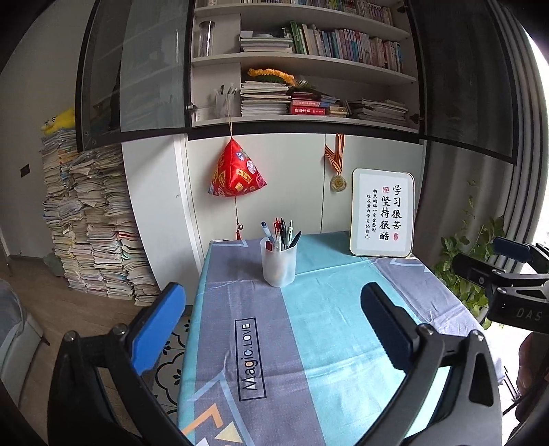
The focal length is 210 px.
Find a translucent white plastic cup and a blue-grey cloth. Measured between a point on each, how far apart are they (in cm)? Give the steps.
Translucent white plastic cup: at (279, 265), depth ~ 42.1 cm
Blue-grey cloth: at (290, 364), depth ~ 27.3 cm
Offset across the image ~ 13.5 cm
Depth offset = 42.1 - 27.3 = 14.8 cm
Total distance = sqrt(offset across the image**2 + depth offset**2) = sqrt(13.5**2 + 14.8**2) = 20.0 cm
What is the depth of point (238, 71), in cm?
66.5
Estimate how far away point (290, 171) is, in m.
0.774
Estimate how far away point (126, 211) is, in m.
0.769
